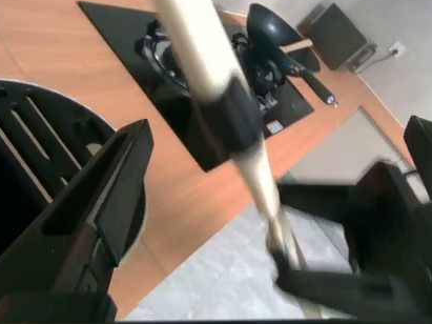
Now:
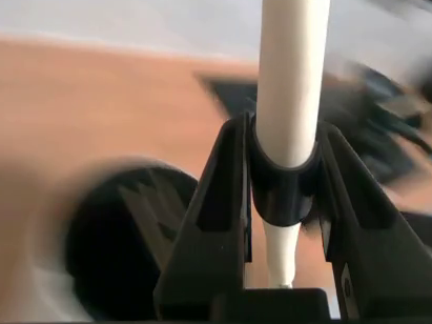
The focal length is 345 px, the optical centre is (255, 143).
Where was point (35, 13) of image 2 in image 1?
out of view
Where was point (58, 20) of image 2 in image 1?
out of view
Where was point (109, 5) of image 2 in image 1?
out of view
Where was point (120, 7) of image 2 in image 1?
out of view
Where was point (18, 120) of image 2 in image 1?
out of view
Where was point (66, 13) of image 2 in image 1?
out of view
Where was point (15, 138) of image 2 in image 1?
out of view
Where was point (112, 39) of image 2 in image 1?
out of view
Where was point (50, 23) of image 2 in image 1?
out of view
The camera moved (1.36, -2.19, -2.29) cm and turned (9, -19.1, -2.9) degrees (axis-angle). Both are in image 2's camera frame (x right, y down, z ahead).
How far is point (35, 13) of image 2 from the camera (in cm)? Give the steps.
Match in image 1: out of view, so can't triangulate
Depth ≈ 53.6 cm
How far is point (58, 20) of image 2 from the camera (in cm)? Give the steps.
Match in image 1: out of view, so can't triangulate
Depth ≈ 54.8 cm
